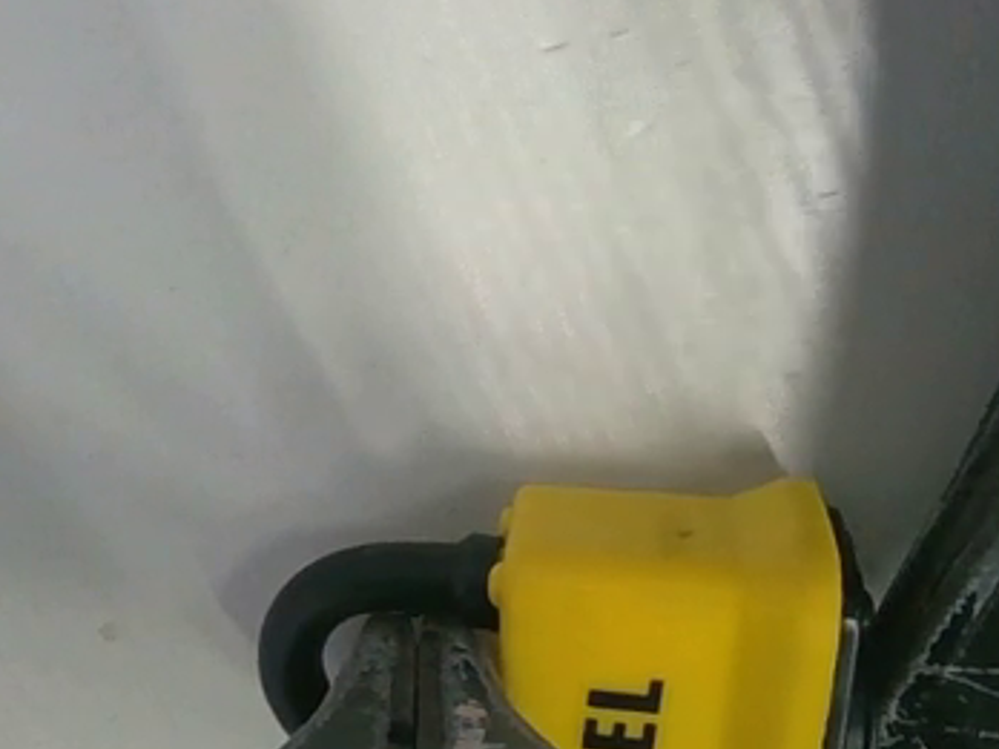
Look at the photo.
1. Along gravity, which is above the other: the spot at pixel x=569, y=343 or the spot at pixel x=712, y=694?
spot at pixel x=712, y=694
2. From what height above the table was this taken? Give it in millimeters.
139
